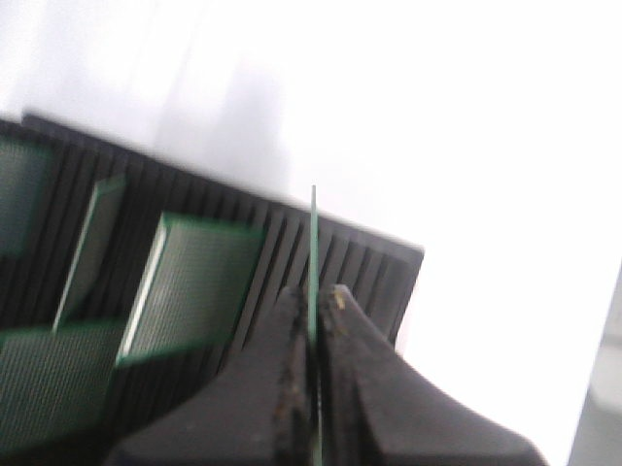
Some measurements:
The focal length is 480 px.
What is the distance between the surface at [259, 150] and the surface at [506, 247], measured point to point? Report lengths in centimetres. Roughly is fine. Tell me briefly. 16 centimeters or so.
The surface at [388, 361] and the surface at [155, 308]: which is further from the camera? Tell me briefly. It would be the surface at [155, 308].
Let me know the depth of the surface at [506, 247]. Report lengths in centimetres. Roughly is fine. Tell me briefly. The depth is 28 centimeters.
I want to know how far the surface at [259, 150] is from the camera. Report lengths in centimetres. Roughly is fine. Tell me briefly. Its depth is about 30 centimeters.
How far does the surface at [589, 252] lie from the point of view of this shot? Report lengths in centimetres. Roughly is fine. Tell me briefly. The depth is 28 centimeters.
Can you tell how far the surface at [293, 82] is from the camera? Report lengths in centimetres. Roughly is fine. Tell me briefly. Maybe 30 centimeters.
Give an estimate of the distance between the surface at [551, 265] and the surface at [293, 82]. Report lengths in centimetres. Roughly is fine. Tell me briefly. ~19 centimeters
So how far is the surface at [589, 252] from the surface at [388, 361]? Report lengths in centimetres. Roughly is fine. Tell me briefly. approx 25 centimeters
